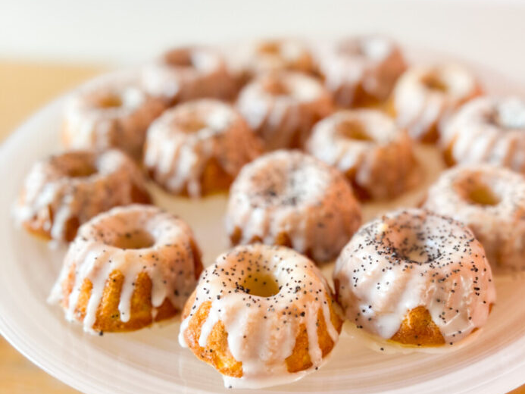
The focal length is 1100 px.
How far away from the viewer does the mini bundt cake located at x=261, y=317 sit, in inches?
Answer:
Depth: 16.3 in.
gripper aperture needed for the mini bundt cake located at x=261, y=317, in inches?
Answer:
Around 2.3 in, I'd say.
